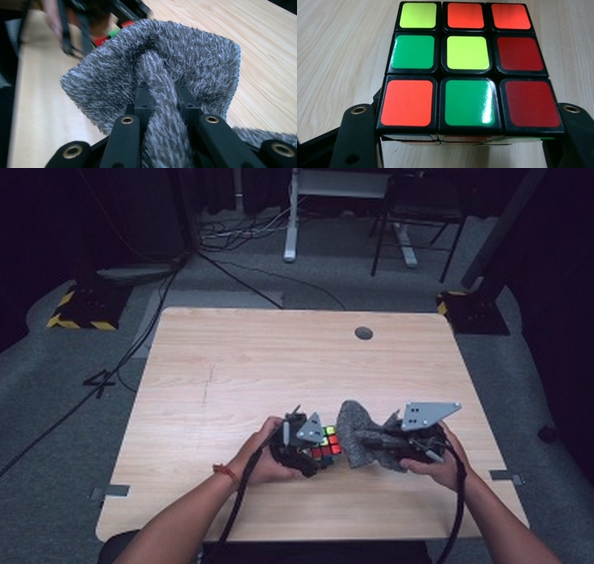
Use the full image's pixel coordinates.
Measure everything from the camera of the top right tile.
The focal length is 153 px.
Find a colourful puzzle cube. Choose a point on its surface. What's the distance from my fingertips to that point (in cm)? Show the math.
Where the fingertips would meet: pixel (459, 86), depth ≈ 11.2 cm
Colourful puzzle cube: pixel (468, 66), depth ≈ 6.9 cm
Ahead = object depth − fingertip depth = 6.9 − 11.2 = -4.3 cm
Right of the fingertips ≈ 0.1 cm
Down from the fingertips ≈ -1.0 cm
Straight-line distance = √(ahead² + right² + down²) = √((-4.3)² + 0.1² + (-1.0)²) = 4.4 cm
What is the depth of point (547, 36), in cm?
16.0
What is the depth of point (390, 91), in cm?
6.5
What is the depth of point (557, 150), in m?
0.063
